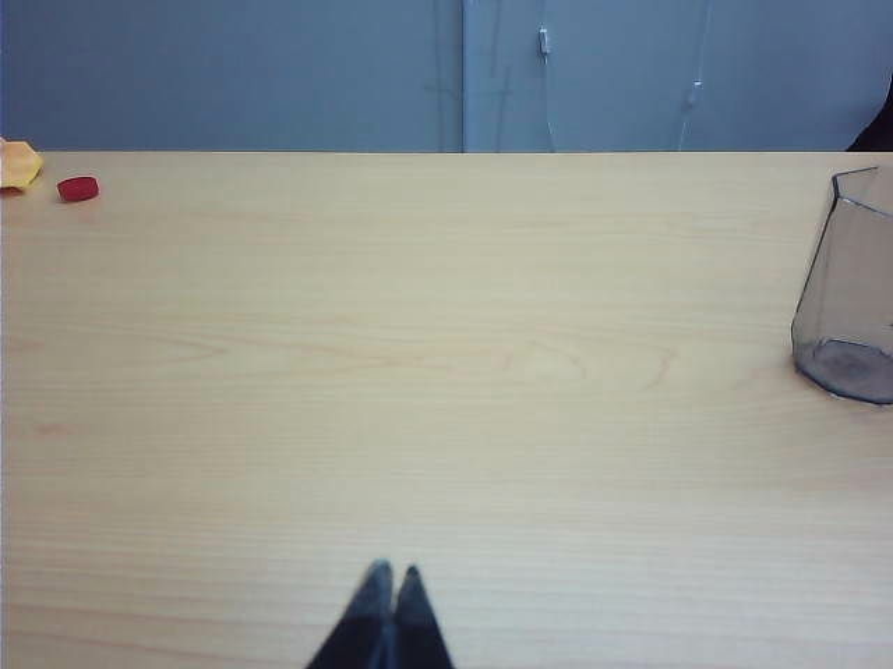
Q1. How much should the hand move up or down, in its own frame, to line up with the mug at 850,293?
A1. Down 5.1 centimetres.

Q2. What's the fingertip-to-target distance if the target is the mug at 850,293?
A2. About 29.5 centimetres.

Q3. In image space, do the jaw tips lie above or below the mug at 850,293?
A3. Below.

